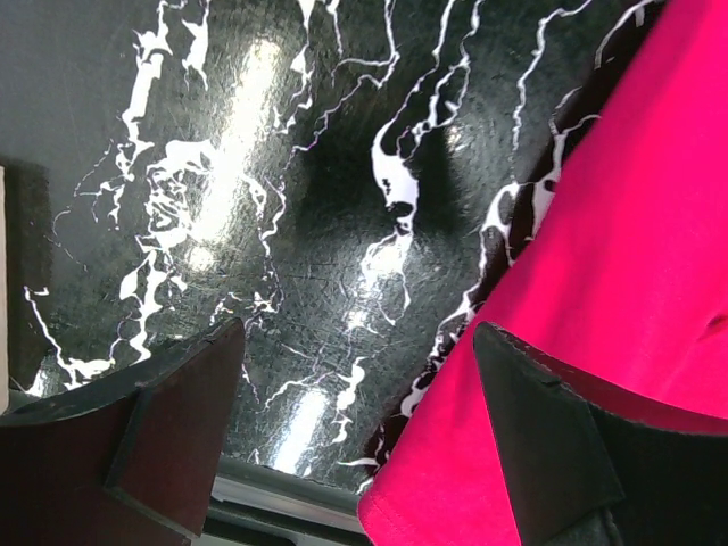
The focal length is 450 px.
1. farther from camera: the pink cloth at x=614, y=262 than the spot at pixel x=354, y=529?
No.
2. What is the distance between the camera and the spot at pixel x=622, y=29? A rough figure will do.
It's about 16 cm away.
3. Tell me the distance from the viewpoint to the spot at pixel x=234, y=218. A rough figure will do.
Its depth is about 19 cm.
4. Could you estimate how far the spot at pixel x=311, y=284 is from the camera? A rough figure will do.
20 cm, roughly.
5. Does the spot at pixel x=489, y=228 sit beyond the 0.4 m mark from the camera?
No.
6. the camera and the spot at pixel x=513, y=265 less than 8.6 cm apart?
No.
